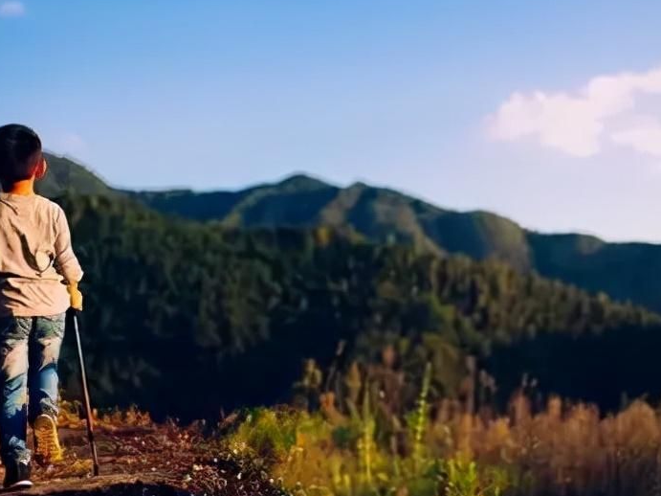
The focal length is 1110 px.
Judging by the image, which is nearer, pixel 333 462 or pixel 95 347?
pixel 333 462

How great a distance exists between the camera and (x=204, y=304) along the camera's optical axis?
14843mm

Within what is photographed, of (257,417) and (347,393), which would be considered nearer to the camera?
(257,417)

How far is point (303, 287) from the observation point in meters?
16.1

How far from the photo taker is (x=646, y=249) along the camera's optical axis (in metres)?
44.5

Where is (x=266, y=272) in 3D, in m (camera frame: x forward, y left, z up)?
(15.84, 0.90, -0.35)

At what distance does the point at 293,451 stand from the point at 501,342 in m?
10.7

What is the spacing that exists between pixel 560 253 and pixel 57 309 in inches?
1626

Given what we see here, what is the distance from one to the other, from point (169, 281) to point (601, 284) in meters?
30.2

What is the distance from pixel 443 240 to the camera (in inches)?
1682

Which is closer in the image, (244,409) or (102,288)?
(244,409)

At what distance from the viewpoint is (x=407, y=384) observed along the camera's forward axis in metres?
15.3

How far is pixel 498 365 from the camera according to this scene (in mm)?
17264

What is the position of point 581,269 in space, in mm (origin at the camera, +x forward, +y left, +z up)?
(44093, -10027, -863)

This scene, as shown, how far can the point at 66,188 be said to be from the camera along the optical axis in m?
7.59

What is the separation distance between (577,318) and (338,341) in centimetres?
504

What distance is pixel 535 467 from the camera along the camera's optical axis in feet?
38.8

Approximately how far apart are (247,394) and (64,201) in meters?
3.49

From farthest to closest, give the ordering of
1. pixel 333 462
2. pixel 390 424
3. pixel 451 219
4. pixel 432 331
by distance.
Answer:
pixel 451 219 → pixel 432 331 → pixel 390 424 → pixel 333 462

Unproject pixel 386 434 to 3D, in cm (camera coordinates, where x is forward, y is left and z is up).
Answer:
(1345, -69, -225)

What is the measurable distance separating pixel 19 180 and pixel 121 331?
320 inches

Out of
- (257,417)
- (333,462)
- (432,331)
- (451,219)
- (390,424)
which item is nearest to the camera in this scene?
(257,417)

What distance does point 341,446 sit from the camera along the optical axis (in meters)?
12.3
